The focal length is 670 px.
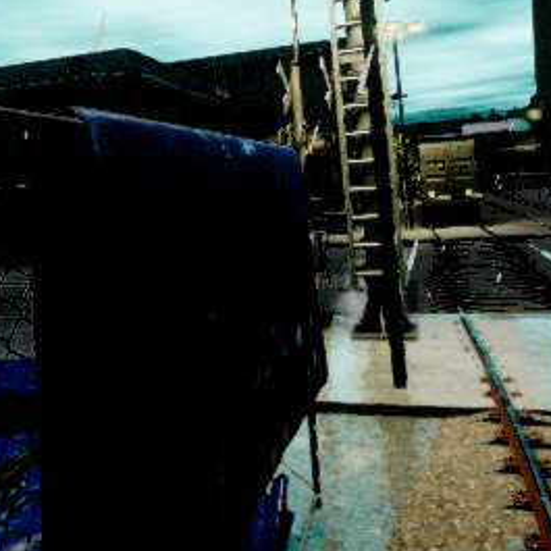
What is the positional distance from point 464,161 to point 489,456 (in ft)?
94.3

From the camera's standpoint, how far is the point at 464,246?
26516 millimetres

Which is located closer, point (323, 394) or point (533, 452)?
point (533, 452)

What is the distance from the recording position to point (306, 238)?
18.7 ft

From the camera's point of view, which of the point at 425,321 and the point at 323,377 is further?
the point at 425,321

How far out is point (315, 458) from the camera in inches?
246

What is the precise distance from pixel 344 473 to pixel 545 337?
580 cm

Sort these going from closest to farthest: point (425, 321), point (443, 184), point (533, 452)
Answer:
1. point (533, 452)
2. point (425, 321)
3. point (443, 184)

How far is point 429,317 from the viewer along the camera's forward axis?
44.4 ft

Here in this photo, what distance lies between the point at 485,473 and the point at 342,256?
19791 mm

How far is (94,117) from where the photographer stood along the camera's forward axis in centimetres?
202

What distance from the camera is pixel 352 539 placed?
6007 mm

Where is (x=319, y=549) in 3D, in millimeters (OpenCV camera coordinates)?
(284, 2094, 5851)

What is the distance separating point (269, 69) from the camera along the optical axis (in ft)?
206

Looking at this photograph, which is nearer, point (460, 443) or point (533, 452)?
point (533, 452)

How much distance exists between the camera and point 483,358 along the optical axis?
10.5 meters

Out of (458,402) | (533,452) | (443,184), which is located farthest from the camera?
(443,184)

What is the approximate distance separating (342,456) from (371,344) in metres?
4.26

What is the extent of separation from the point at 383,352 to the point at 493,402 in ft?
8.56

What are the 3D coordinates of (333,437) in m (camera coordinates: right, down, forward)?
(0.59, 1.74, 8.16)

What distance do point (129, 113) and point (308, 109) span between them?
30907mm

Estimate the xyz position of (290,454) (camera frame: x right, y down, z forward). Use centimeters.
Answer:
(9, 184, 772)

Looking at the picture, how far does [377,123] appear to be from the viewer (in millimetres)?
8878
